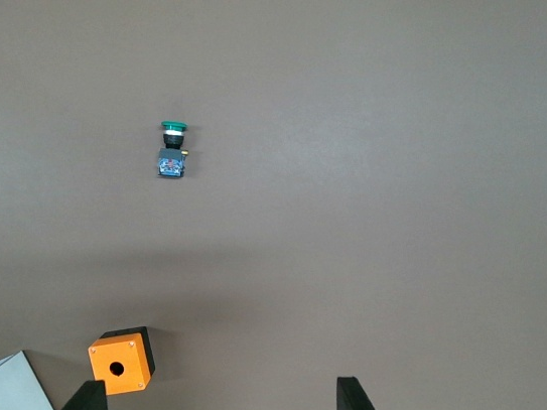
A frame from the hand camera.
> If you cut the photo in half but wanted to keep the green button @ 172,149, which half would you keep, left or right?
Left
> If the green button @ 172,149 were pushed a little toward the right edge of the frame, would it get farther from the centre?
No
